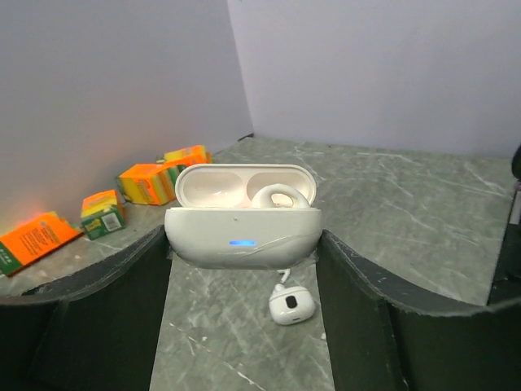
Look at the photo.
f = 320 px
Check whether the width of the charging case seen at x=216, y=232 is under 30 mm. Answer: No.
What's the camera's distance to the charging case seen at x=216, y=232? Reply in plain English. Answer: Roughly 126 mm from the viewpoint.
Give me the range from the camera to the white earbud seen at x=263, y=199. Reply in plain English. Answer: 141 mm, roughly.
